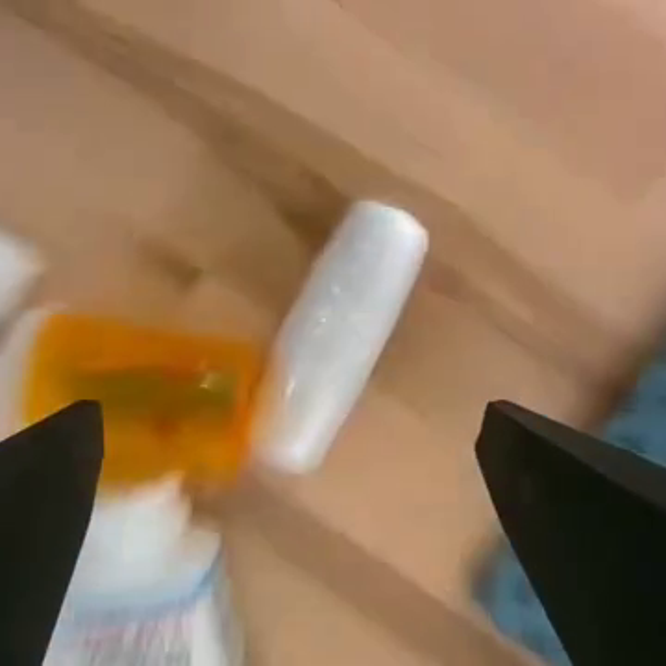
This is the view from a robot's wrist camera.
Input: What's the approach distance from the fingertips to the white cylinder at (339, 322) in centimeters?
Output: around 6.0 cm
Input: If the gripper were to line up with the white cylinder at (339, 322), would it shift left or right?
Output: right
